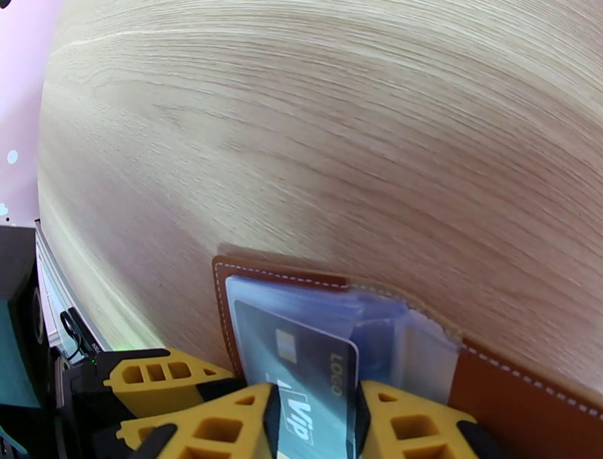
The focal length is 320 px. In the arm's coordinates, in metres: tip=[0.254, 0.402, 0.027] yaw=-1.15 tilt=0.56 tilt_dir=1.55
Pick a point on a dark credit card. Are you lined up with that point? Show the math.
Dark credit card: at (316, 371)
Where the gripper would land: (326, 387)
Error right in the image ≈ -0.004 m
Error up in the image ≈ 0.005 m
Image right, in the arm's axes = (cos(yaw), sin(yaw)) = (cos(-1.15), sin(-1.15)) = (0.408, -0.913)
Image up, in the arm's axes = (-sin(yaw), cos(yaw)) = (0.913, 0.408)
Move = error right × image right + error up × image up = -0.004 × (0.408, -0.913) + 0.005 × (0.913, 0.408) = (0.003, 0.006) m
Goal = tip + move = (0.254, 0.402) + (0.003, 0.006) = (0.257, 0.408) m
Length of the move = √(0.003² + 0.006²) = 0.007 m
Lined up (within 0.02 m)? 0.007 < 0.02, so yes
